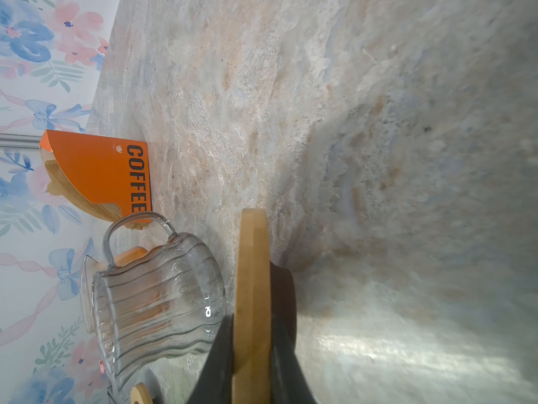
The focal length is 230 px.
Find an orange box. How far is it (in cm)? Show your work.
Location: (103, 165)
Opposite edges: (91, 213), (100, 136)
Size in the image = √((100 - 91)² + (213 - 136)²) = 78 px
Actual size ≈ 9.7 cm
Distance from the camera = focal length × actual size / size in the image = 230 × 9.7 / 78 = 28.6 cm
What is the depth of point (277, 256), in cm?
17.2
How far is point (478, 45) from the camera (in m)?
0.090
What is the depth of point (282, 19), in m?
0.155
